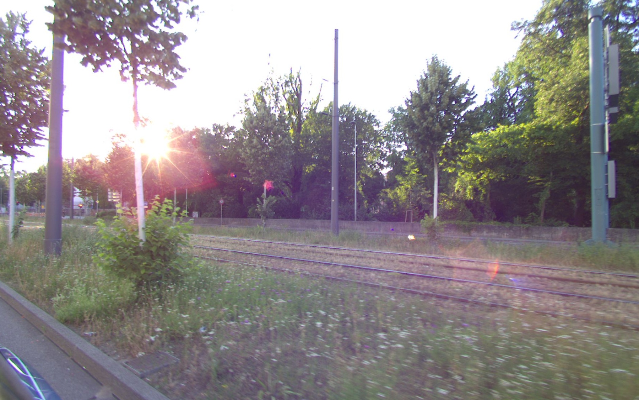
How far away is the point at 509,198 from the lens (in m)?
24.9

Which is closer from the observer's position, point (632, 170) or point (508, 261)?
point (508, 261)

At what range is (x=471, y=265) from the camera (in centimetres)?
853

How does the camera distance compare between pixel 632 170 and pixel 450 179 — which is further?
pixel 450 179

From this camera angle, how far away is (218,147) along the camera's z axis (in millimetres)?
40752

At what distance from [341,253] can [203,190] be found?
36942mm

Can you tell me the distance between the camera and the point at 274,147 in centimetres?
1922

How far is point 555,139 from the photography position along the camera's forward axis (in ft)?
68.9

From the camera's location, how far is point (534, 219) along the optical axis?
82.5 feet

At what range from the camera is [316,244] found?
14050 millimetres

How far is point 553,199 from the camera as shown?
2501 centimetres

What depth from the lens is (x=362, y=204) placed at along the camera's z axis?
3402cm

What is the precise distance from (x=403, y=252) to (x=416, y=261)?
1.98 meters

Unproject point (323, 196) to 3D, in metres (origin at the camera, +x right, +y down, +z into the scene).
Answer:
(0.37, -0.30, 33.47)

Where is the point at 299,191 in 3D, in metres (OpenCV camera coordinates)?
(-2.23, -0.88, 39.06)

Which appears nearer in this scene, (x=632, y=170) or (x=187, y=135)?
(x=632, y=170)

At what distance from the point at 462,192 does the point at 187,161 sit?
20351 mm

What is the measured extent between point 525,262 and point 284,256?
627cm

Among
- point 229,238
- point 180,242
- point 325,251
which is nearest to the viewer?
point 180,242

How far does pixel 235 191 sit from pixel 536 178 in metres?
30.5

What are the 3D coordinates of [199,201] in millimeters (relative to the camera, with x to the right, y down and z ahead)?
(-14992, 163, 43698)

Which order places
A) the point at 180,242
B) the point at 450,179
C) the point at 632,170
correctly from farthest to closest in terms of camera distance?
1. the point at 450,179
2. the point at 632,170
3. the point at 180,242

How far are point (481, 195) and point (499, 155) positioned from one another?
9.45ft
